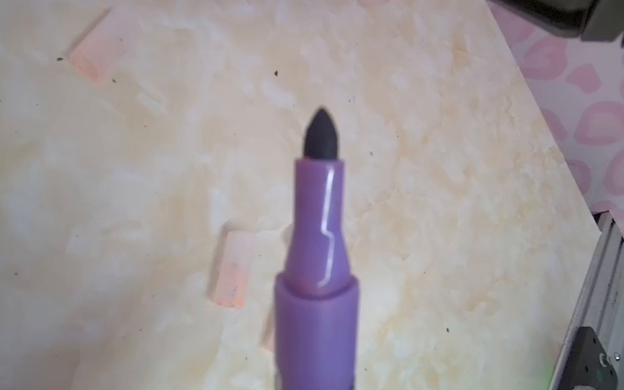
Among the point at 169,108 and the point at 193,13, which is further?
the point at 193,13

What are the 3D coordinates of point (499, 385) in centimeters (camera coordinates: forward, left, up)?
(28.2, -15.3, -14.6)

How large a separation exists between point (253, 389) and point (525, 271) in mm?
298

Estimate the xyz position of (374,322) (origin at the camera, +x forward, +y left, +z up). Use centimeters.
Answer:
(23.0, -4.1, -7.9)

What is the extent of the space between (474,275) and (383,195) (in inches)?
4.37

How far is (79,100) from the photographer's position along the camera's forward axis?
174 mm

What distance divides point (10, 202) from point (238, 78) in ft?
0.434

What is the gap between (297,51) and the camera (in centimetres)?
26.3

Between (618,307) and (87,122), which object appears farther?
(618,307)

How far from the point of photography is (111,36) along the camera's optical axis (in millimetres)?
192

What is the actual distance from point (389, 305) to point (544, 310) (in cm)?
21.1

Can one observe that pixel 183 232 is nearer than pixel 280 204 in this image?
Yes

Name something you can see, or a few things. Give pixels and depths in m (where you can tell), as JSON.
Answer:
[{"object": "purple pen", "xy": [317, 301]}, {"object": "table", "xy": [98, 49], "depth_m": 0.185}]

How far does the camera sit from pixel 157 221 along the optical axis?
6.90 inches

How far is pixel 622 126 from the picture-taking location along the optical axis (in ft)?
1.572

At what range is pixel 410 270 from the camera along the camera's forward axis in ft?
0.861

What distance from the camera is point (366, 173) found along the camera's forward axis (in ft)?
0.872

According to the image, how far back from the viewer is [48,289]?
0.143 m
